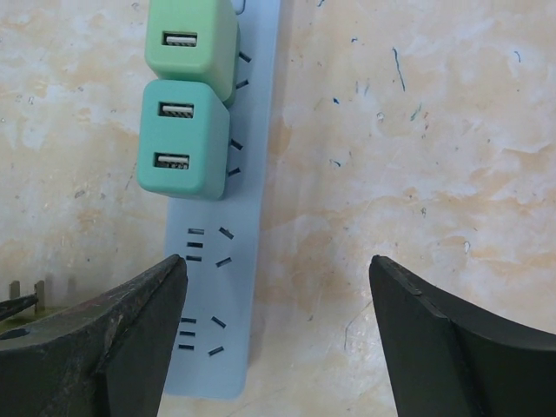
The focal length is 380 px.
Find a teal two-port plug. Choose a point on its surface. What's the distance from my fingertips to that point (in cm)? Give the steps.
Where the fingertips would meet: pixel (280, 263), depth ≈ 14.9 cm
Teal two-port plug: pixel (183, 129), depth ≈ 13.1 cm
Ahead = object depth - fingertip depth = 13.1 - 14.9 = -1.8 cm
Right of the fingertips ≈ -3.3 cm
Down from the fingertips ≈ -4.9 cm
Straight-line distance = √(ahead² + right² + down²) = √((-1.8)² + (-3.3)² + (-4.9)²) = 6.2 cm
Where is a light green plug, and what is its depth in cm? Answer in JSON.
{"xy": [191, 51], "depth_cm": 13.1}
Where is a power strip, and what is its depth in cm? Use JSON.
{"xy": [212, 236], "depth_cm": 17.6}
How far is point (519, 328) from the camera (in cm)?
7.8
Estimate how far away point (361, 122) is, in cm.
20.5
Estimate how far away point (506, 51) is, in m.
0.205
